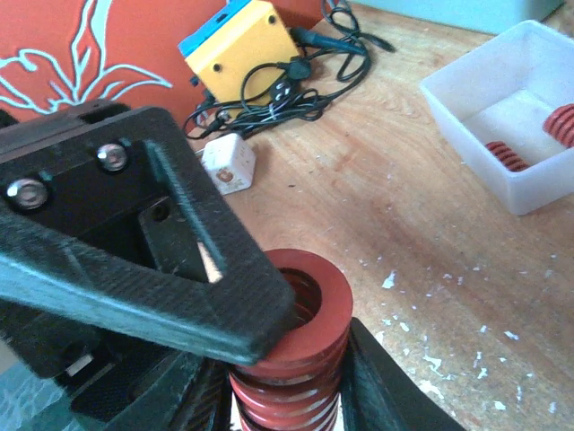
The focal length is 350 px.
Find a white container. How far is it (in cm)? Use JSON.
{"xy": [497, 93], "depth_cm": 35.7}
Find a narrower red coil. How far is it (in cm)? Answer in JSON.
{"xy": [290, 391], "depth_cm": 7.1}
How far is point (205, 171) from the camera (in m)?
0.090
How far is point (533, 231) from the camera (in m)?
0.284
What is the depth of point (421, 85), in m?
0.333
